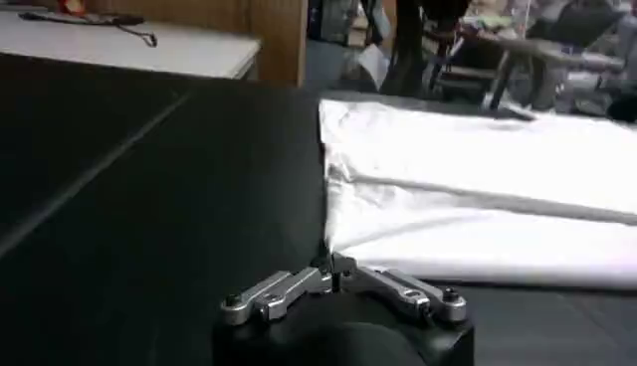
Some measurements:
### What depth would a depth sensor at the camera report for point (351, 177)?
33 cm

### How far is point (32, 269) to point (351, 177)?
26 cm

### Which lies at the greater depth: point (191, 129) or point (32, 269)?
point (191, 129)

### does point (536, 142) sit further than 90 cm away from the lens
no

### Check whether the distance from the camera to point (203, 196) is below 20 cm.
no

